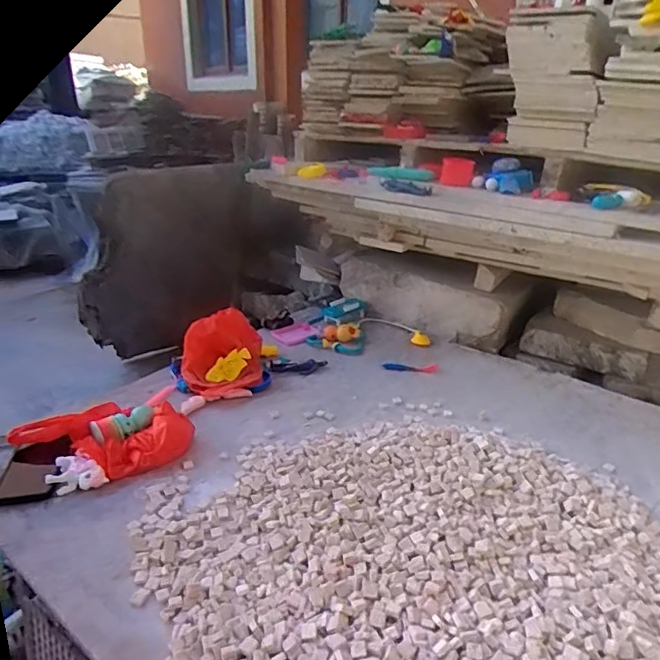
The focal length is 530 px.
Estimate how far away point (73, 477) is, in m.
0.778
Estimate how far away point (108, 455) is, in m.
0.796
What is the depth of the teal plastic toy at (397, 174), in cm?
109.4
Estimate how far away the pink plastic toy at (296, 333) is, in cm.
129.8
